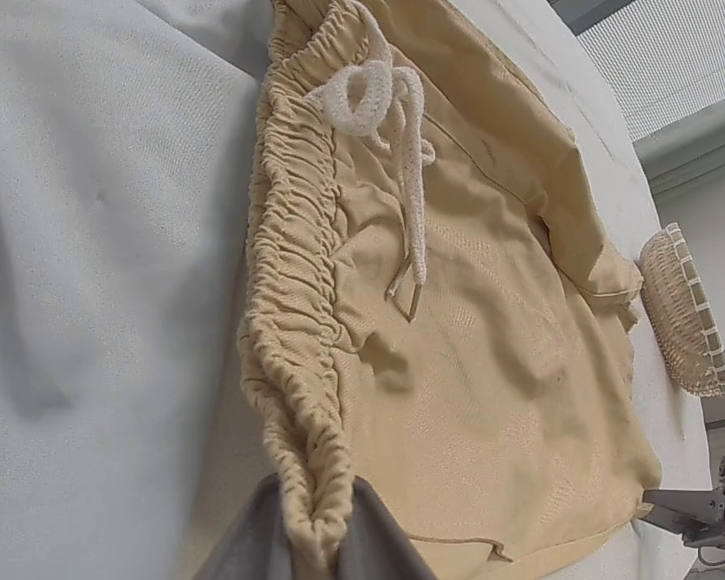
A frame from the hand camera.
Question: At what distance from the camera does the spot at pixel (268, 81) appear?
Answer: Roughly 124 millimetres.

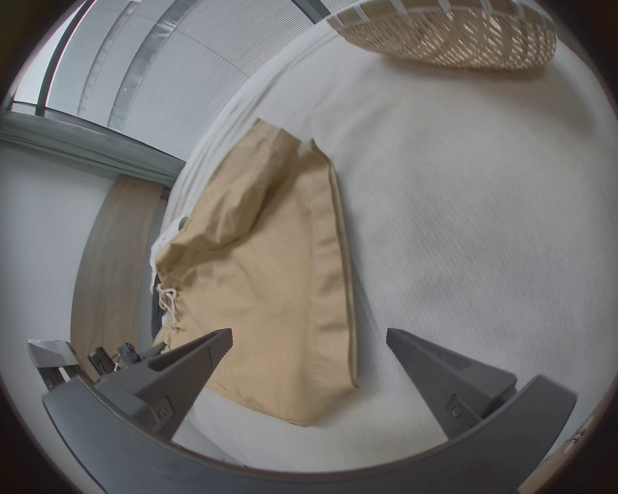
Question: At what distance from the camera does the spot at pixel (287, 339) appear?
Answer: Roughly 134 millimetres.

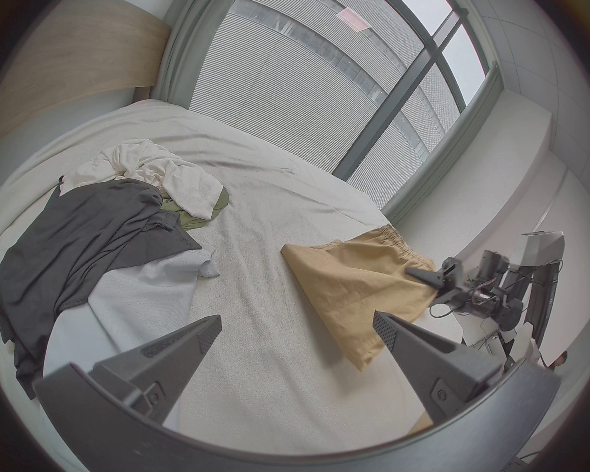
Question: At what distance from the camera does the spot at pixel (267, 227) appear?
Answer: Roughly 388 millimetres.

